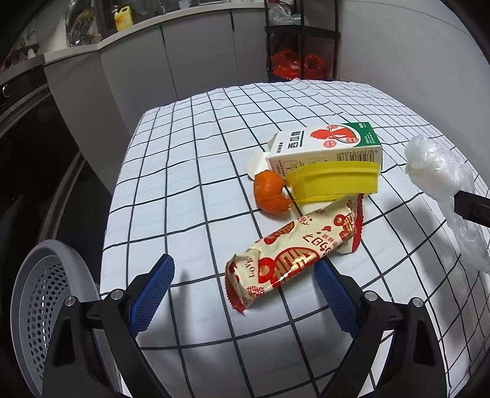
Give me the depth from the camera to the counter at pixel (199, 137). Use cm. 24.6 cm
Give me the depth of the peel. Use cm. 14.4 cm
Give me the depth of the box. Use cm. 13.4 cm
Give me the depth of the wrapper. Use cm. 10.1 cm
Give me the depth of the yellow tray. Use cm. 10.3 cm
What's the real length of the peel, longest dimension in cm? 3.9 cm
